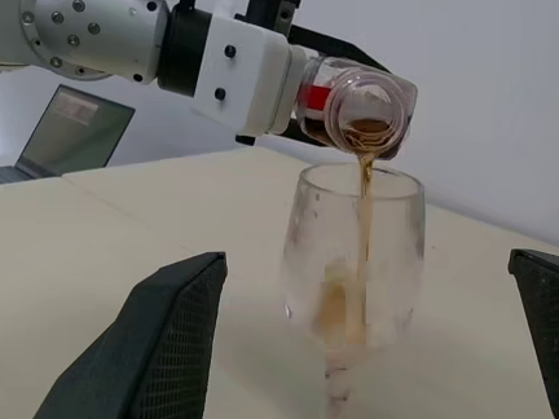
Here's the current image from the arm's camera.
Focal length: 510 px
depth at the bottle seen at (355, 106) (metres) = 0.236
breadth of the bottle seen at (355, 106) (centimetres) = 5.3
